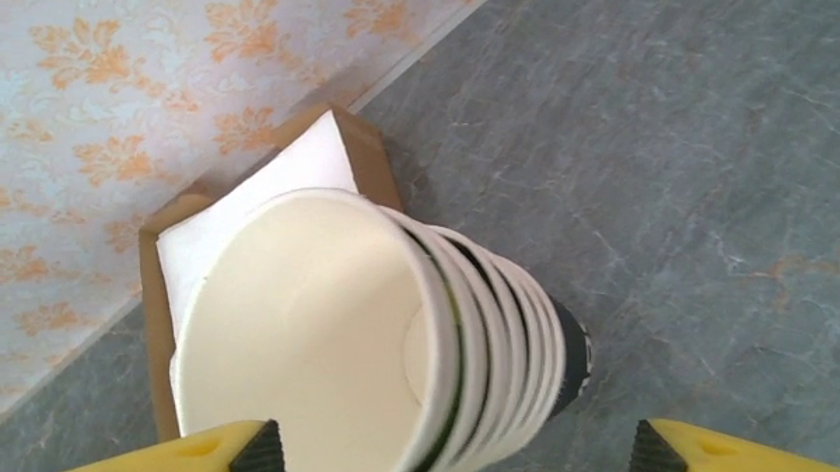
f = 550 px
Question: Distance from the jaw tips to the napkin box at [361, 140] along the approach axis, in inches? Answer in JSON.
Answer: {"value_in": 12.1}

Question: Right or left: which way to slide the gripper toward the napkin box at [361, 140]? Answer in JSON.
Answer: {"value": "left"}

